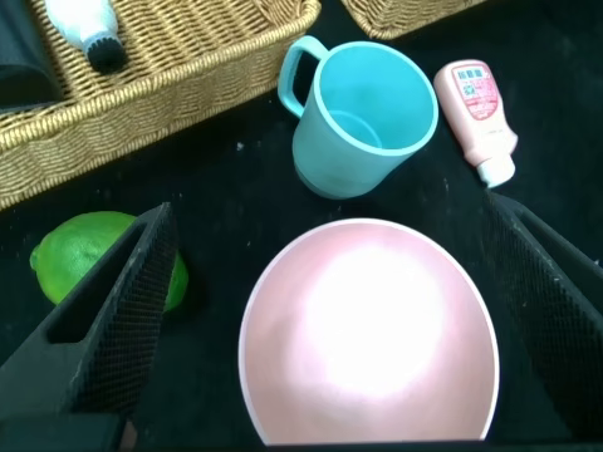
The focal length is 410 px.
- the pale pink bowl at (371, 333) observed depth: 285 mm.
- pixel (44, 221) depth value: 266 mm.
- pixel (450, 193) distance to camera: 352 mm.
